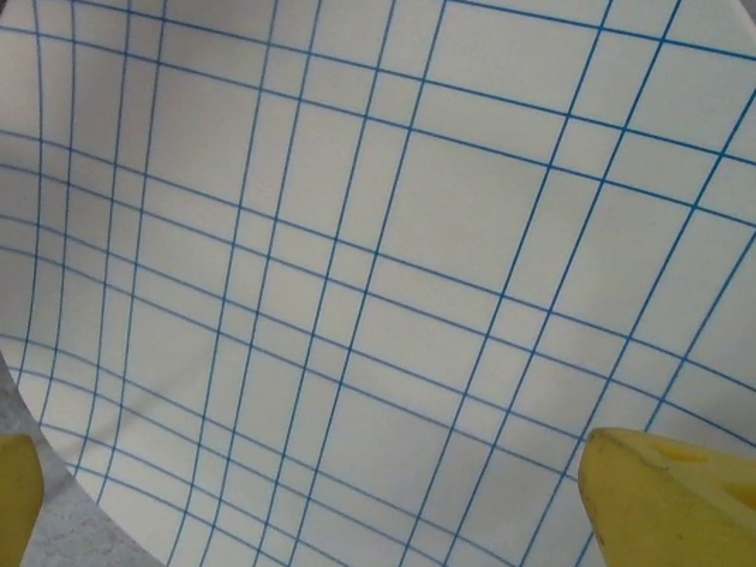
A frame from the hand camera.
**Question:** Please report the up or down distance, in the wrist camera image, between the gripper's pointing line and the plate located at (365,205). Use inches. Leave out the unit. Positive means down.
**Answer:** -0.7

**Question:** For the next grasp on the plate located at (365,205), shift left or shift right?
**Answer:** right

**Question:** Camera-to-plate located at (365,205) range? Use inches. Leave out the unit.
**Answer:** 6.1

